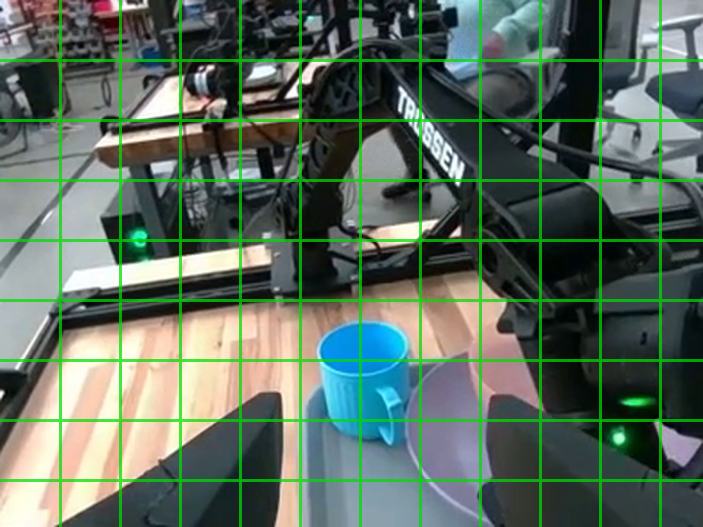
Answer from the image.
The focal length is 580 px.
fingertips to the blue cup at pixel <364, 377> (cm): 40.7
